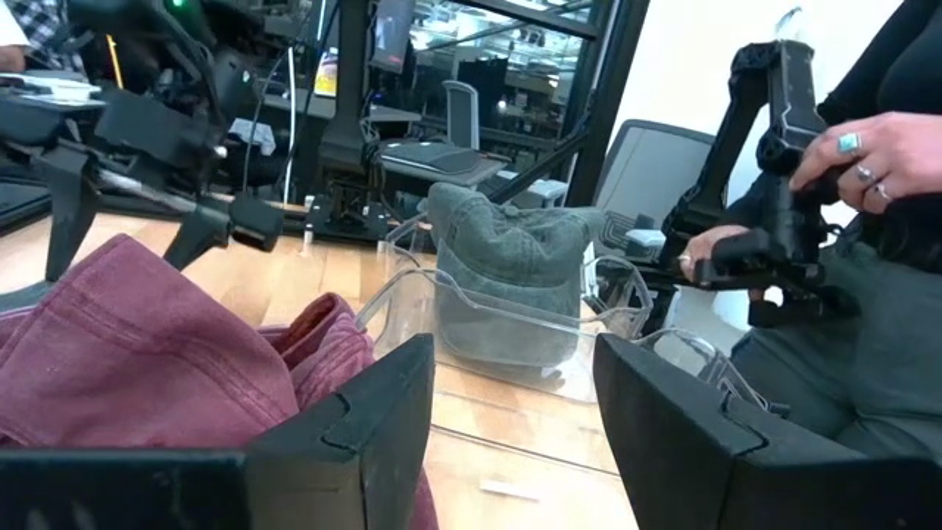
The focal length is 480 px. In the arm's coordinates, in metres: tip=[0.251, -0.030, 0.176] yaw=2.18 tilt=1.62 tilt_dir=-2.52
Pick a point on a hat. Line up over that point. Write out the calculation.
Hat: pixel (511, 251)
Where the gripper would land: below the image
Gap right in the image ~ 0.035 m
Gap up in the image ~ 0.338 m
Image right, in the arm's axes = (cos(yaw), sin(yaw)) = (cos(2.18), sin(2.18)) = (-0.572, 0.820)
Image up, in the arm's axes = (-sin(yaw), cos(yaw)) = (-0.820, -0.572)
Move = gap right * image right + gap up * image up = 0.035 * (-0.572, 0.820) + 0.338 * (-0.820, -0.572) = (-0.297, -0.165) m
Goal = tip + move = (0.251, -0.030) + (-0.297, -0.165) = (-0.046, -0.195) m
Length of the move = sqrt((-0.297)**2 + (-0.165)**2) = 0.340 m
Lined up to begin with (within 0.02 m)? 0.340 >= 0.02, so no
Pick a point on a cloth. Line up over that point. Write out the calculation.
Cloth: pixel (139, 368)
Where the gripper would land: below the image
Gap right in the image ~ -0.144 m
Gap up in the image ~ 0.084 m
Image right, in the arm's axes = (cos(yaw), sin(yaw)) = (cos(2.18), sin(2.18)) = (-0.572, 0.820)
Image up, in the arm's axes = (-sin(yaw), cos(yaw)) = (-0.820, -0.572)
Move = gap right * image right + gap up * image up = -0.144 * (-0.572, 0.820) + 0.084 * (-0.820, -0.572) = (0.013, -0.166) m
Goal = tip + move = (0.251, -0.030) + (0.013, -0.166) = (0.264, -0.196) m
Length of the move = sqrt(0.013**2 + (-0.166)**2) = 0.167 m
Lined up to begin with (within 0.02 m)? 0.167 >= 0.02, so no
